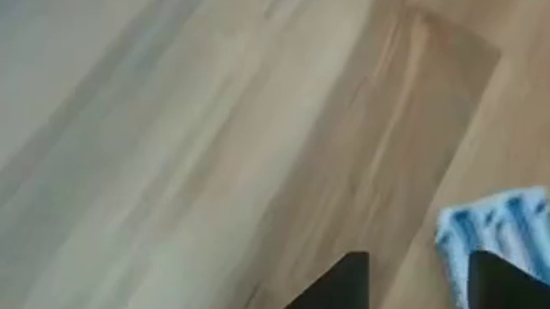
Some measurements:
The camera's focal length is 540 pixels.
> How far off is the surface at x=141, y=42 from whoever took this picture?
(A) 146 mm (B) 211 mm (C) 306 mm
(A) 146 mm
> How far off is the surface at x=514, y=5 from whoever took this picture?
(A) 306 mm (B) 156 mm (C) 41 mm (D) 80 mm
(B) 156 mm
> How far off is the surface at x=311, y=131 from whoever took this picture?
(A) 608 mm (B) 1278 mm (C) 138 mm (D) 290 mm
(C) 138 mm
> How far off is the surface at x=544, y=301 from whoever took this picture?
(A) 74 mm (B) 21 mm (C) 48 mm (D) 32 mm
(A) 74 mm
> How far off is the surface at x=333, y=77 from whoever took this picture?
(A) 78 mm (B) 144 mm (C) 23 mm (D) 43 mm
(B) 144 mm
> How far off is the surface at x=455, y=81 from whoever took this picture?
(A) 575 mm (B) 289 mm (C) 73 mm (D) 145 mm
(D) 145 mm
